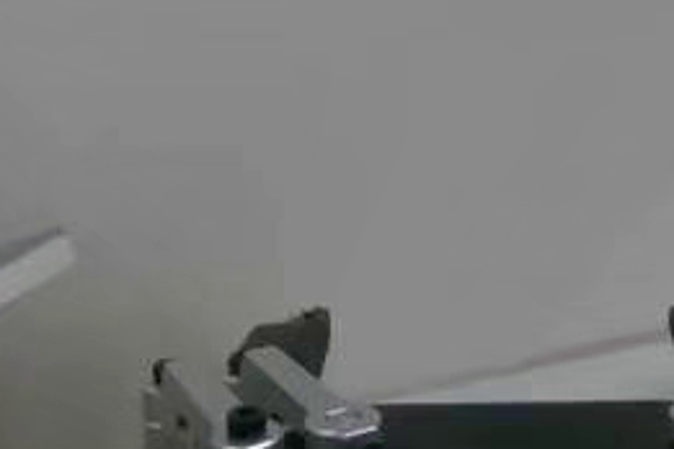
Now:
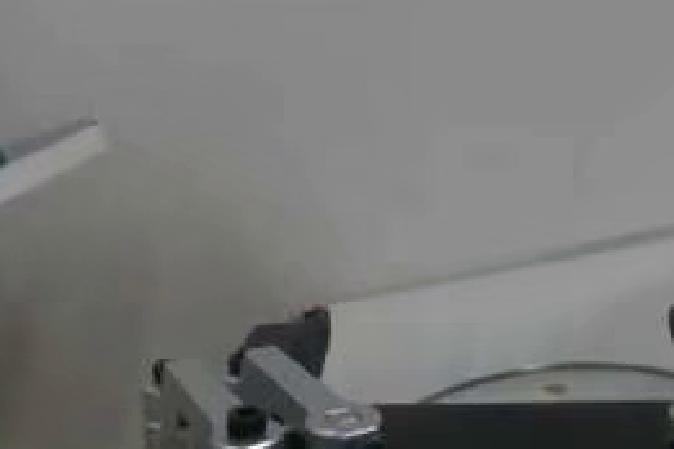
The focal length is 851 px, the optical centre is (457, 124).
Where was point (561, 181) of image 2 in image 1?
[540, 289]
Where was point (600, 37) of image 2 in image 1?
[576, 145]
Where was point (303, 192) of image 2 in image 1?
[277, 300]
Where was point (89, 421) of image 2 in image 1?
out of view
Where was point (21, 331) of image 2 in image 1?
out of view
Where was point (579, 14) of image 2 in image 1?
[555, 122]
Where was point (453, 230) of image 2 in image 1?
[430, 340]
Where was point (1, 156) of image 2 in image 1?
out of view
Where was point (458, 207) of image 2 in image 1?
[435, 316]
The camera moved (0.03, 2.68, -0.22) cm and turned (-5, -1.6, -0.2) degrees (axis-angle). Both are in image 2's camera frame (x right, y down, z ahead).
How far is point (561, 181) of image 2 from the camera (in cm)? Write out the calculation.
Same point in image 1: (540, 289)
Lens distortion: small
Corrected for the turn = (540, 289) rotated by (5, 1.6, 0.2) degrees = (562, 214)
Disparity in y = 214 - 181 = 33 px
Pixels from centre = 214 - 124 = 90 px
Depth = (focal length * move down - pixels from centre * move ahead) / disparity = (851 * 2.68 - 90 * (-0.22)) / 33 = (2280.68 - (-19.8)) / 33 = 2300.48 / 33 = 69.7 cm
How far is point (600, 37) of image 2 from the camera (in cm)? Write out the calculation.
Same point in image 1: (576, 145)
Lens distortion: small
Corrected for the turn = (576, 145) rotated by (5, 1.6, 0.2) degrees = (601, 71)
Disparity in y = 71 - 37 = 34 px
Pixels from centre = 71 - 124 = -53 px
Depth = (focal length * move down - pixels from centre * move ahead) / disparity = (851 * 2.68 - (-53) * (-0.22)) / 34 = (2280.68 - 11.66) / 34 = 2269.02 / 34 = 66.7 cm
